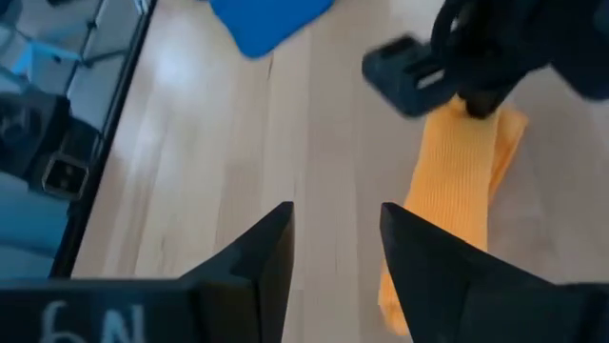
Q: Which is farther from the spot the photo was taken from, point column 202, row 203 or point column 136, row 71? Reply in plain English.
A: Point column 136, row 71 is the farther one.
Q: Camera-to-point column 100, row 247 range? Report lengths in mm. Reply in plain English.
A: 353 mm, roughly.
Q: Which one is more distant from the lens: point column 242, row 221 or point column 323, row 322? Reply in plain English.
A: Point column 242, row 221, I'd say.
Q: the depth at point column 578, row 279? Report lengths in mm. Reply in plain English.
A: I'd estimate 211 mm.
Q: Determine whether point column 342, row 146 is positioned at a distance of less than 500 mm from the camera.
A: Yes
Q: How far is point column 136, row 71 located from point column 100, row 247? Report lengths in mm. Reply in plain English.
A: About 262 mm, straight-line.
